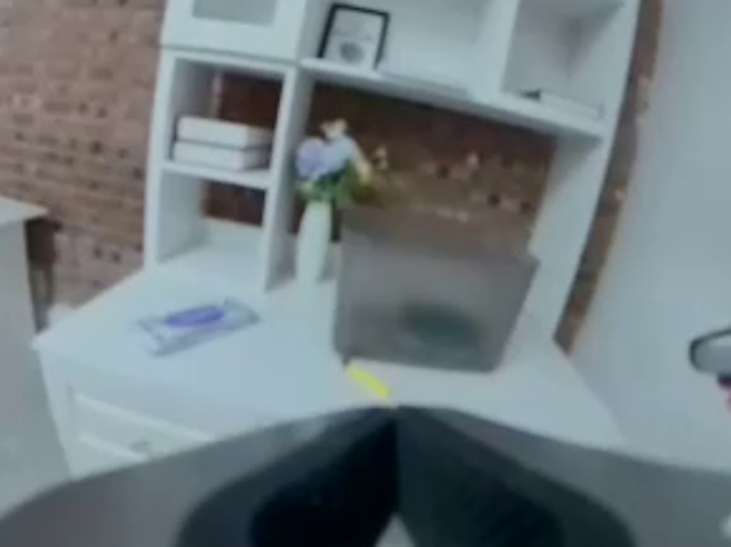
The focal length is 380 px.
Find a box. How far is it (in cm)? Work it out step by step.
Position in the image: (439, 296)
Edges: (335, 280), (523, 300)
Size in the image = √((523 − 335)² + (300 − 280)²) = 189 px
True size ≈ 32.9 cm
Depth = focal length × true size / size in the image = 380 × 32.9 / 189 = 66.1 cm
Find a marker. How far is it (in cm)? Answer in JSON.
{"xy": [364, 381], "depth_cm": 59.8}
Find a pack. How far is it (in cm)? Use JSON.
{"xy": [192, 323], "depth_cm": 61.3}
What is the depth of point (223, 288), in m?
0.802
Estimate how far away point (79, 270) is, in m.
1.133
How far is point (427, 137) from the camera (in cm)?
106.6
